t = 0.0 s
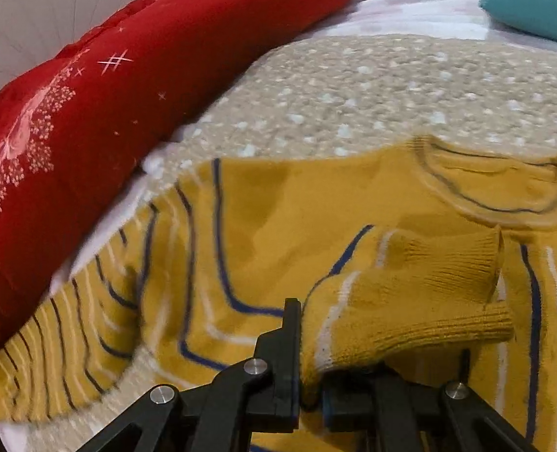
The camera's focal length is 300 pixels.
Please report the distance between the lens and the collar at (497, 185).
around 17.3 centimeters
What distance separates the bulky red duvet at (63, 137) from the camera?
around 25.7 centimeters
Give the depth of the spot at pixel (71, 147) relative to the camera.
around 26.4 centimeters
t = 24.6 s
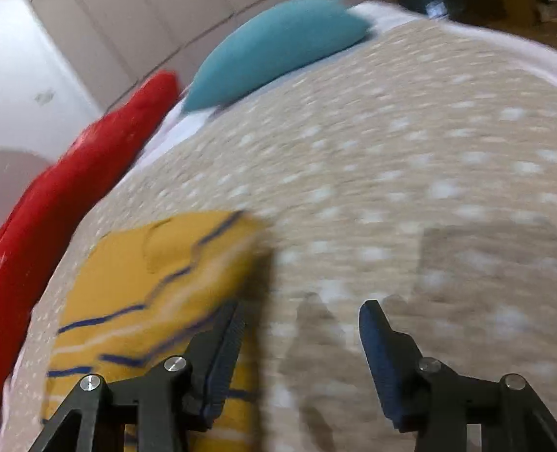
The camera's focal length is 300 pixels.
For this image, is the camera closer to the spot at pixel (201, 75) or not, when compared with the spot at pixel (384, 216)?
no
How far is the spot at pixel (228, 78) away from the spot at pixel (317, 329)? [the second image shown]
around 56.7 centimeters
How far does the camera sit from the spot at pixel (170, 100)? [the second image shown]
around 104.1 centimeters
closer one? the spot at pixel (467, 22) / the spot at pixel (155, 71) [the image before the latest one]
the spot at pixel (155, 71)
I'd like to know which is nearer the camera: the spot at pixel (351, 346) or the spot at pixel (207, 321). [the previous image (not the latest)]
the spot at pixel (351, 346)
